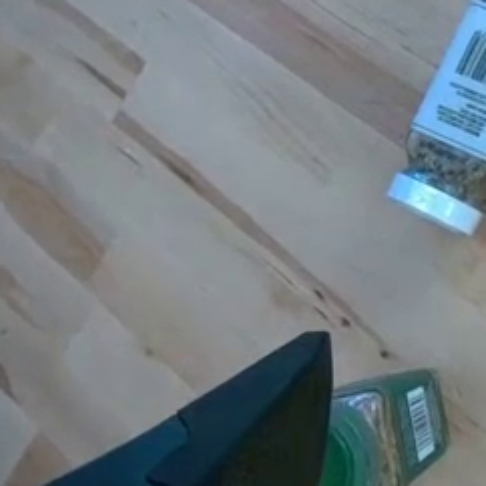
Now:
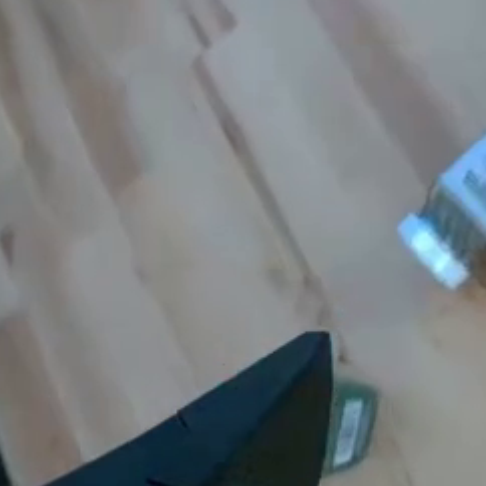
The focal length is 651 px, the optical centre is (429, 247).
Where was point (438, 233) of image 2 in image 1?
[433, 183]
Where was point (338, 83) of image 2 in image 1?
[269, 77]
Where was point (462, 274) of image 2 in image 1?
[474, 215]
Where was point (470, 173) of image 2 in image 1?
[442, 107]
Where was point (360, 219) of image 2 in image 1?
[346, 205]
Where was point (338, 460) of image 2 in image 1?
[423, 452]
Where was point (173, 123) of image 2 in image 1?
[119, 186]
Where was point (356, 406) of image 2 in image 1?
[419, 393]
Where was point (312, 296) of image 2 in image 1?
[329, 304]
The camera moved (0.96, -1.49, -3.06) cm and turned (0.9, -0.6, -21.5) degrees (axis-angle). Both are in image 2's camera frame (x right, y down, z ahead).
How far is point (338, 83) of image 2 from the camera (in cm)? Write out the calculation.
In image 1: (269, 77)
Lens distortion: small
With the camera's turn undone = (269, 77) rotated by (-0.9, 0.6, 21.5) degrees = (348, 43)
Parallax in y = 43 - 83 = -40 px
Pixels from centre = 43 - 247 = -204 px
Depth = (focal length × move down - pixels from centre × move ahead) / parallax = (651 × (-1.49) - (-204) × (-3.06)) / (-40) = (-969.99 - 624.24) / (-40) = -1594.23 / (-40) = 39.9 cm
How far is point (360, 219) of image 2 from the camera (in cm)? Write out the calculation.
In image 1: (346, 205)
Lens distortion: small
With the camera's turn undone = (346, 205) rotated by (-0.9, 0.6, 21.5) degrees = (372, 189)
Parallax in y = 189 - 219 = -30 px
Pixels from centre = 189 - 247 = -58 px
Depth = (focal length × move down - pixels from centre × move ahead) / parallax = (651 × (-1.49) - (-58) × (-3.06)) / (-30) = (-969.99 - 177.48) / (-30) = -1147.47 / (-30) = 38.2 cm
